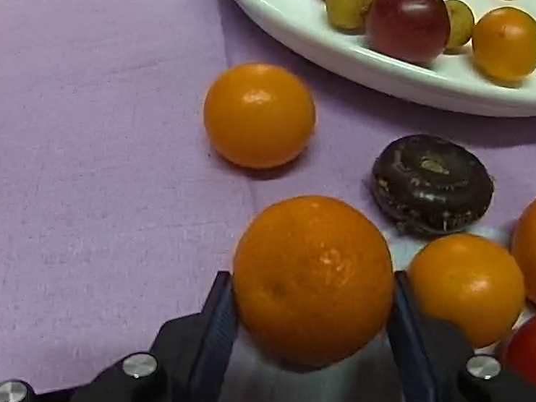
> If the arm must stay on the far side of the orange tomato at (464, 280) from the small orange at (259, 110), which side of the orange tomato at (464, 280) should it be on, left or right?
right
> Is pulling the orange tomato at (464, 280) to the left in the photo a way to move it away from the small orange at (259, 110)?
no
